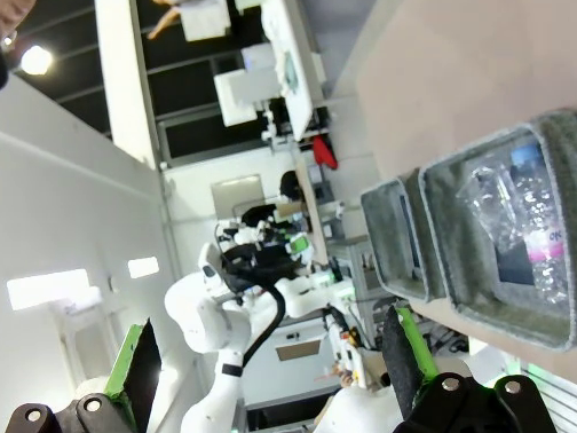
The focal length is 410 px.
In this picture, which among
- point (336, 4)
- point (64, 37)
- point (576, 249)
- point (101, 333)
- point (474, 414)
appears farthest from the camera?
point (64, 37)

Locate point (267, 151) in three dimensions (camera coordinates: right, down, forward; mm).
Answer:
(-303, -944, 6066)

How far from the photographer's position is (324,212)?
2.385m

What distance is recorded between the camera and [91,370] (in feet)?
8.384

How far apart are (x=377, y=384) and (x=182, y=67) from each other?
516.7cm

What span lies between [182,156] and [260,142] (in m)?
1.156

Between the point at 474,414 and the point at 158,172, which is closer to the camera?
the point at 474,414

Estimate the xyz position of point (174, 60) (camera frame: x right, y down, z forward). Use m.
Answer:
(-1.606, -2.253, 5.582)

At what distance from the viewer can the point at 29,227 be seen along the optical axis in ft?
7.503

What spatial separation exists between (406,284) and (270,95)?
3964 mm

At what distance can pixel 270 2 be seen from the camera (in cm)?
185.2

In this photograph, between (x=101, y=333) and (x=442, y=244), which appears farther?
(x=101, y=333)

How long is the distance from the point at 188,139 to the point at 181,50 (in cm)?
130.6

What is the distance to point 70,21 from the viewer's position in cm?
506.6

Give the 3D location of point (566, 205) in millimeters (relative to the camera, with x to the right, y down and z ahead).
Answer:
(244, -10, 311)

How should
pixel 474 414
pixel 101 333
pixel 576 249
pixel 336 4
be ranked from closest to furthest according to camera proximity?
pixel 474 414
pixel 576 249
pixel 101 333
pixel 336 4

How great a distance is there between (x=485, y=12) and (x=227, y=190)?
223.08 inches

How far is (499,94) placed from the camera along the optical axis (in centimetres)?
46.9

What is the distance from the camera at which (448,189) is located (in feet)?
1.934

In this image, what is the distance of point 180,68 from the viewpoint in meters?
5.853

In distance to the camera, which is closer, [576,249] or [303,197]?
[576,249]

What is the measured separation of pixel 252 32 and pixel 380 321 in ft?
15.633

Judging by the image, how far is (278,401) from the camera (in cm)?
436.1
